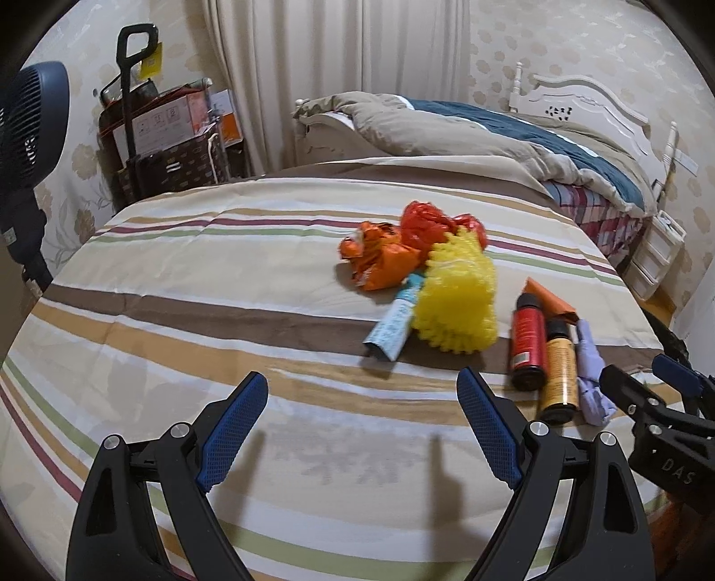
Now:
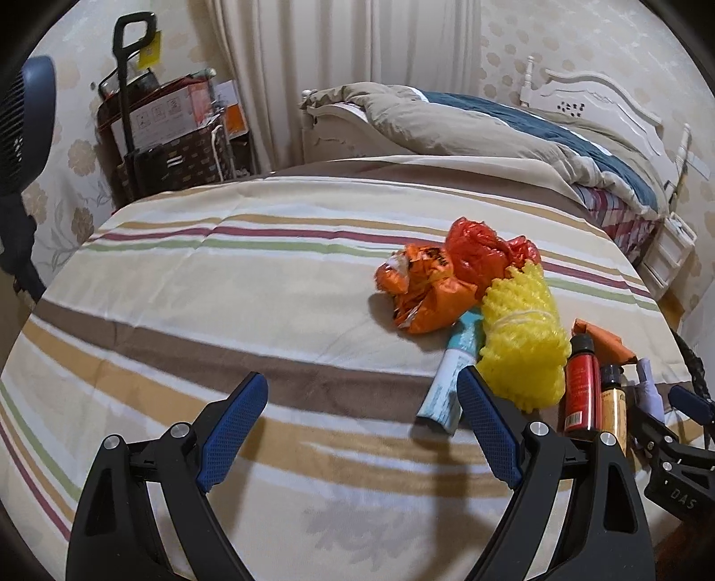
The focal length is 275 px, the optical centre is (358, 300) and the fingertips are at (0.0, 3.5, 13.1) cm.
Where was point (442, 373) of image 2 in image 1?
[387, 315]
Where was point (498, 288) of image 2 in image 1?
[436, 249]
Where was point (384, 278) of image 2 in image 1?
[345, 247]
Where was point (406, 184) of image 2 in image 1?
[377, 181]
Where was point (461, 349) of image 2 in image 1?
[405, 299]
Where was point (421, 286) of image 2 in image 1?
[372, 250]
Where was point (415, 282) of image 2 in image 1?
[368, 248]
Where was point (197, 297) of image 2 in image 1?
[195, 271]
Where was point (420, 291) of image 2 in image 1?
[372, 255]
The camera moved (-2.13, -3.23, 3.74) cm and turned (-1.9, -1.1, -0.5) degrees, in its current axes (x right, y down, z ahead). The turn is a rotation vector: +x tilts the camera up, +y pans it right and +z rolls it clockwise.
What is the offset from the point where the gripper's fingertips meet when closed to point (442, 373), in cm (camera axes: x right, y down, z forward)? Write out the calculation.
Same point in image 1: (387, 315)
Lens distortion: small
Without the rotation = (387, 315) rotated by (1.9, 1.1, 0.5) degrees = (392, 306)
Disparity in y = 306 − 373 = -67 px
Pixels from centre = 306 − 300 = 6 px
Depth = (focal length × move down − pixels from centre × move ahead) / disparity = (275 × (-3.23) − 6 × 3.74) / (-67) = (-888.25 − 22.44) / (-67) = -910.69 / (-67) = 13.6 cm
Right of the camera ≈ 4.4 cm
Down from the camera ≈ 3.8 cm
From the fingertips = (right, down, depth) − fingertips = (4.4, 3.8, 13.6) − (0.0, 3.5, 13.1) = (4.4, 0.3, 0.5) cm
Would closing now pinch that exact spot? maybe
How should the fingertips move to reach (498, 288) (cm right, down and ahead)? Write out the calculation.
Same point in image 1: (436, 249)
Lens distortion: too large to triangulate
Estimated depth ≈ 13.8 cm
Right of the camera ≈ 7.7 cm
Down from the camera ≈ -0.7 cm
From the fingertips = (right, down, depth) − fingertips = (7.7, -0.7, 13.8) − (0.0, 3.5, 13.1) = (7.7, -4.2, 0.7) cm
Would closing now pinch that exact spot? no
